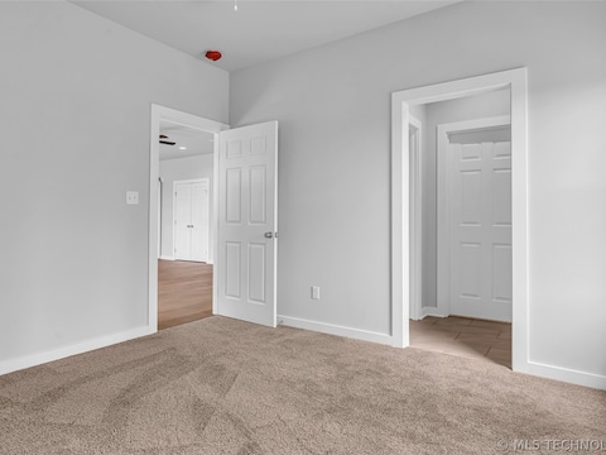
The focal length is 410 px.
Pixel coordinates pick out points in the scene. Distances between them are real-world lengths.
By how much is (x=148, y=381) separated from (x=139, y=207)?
1.64 metres

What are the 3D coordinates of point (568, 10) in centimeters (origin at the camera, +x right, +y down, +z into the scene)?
(175, -142, 271)

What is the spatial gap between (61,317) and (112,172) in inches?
48.9

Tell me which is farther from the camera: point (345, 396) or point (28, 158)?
point (28, 158)

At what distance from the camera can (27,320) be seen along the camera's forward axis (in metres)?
2.95

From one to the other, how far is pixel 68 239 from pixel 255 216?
5.57ft

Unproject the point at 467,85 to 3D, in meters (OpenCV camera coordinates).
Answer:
(1.24, -1.07, 3.11)

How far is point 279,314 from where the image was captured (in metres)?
4.22

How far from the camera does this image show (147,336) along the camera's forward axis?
3.70 m

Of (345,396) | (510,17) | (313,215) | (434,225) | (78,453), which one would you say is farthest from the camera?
(434,225)

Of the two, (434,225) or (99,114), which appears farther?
(434,225)

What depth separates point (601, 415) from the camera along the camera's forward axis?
2.24 meters

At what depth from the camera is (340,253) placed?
12.5 feet

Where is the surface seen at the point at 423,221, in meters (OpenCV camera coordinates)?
(1.40, -0.07, 4.76)

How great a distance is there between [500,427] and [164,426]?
170 cm

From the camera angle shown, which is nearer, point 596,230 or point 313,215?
point 596,230

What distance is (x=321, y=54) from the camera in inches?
155

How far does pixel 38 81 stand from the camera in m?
3.01

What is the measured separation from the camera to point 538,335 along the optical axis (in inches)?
111

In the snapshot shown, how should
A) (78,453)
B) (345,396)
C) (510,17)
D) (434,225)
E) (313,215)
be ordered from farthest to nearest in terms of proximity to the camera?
(434,225) → (313,215) → (510,17) → (345,396) → (78,453)

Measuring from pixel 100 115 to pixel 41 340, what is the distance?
1.83 metres

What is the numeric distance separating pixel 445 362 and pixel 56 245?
10.1 feet

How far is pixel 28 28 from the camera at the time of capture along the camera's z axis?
9.67 feet
